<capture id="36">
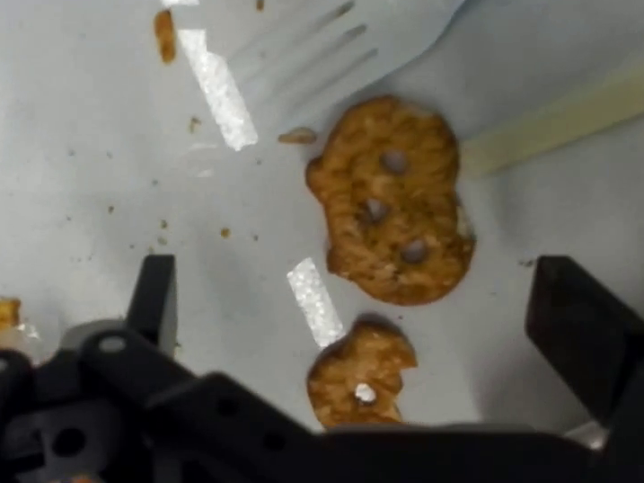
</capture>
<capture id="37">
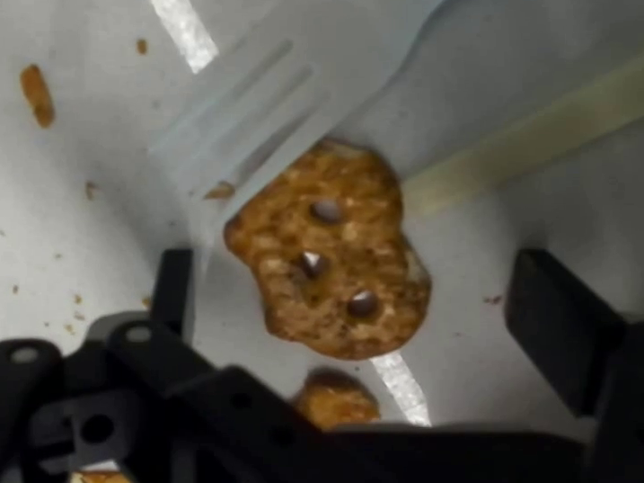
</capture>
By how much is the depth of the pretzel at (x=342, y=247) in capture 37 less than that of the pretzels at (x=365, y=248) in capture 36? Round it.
3 cm
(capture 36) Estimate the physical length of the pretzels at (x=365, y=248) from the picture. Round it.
6 cm
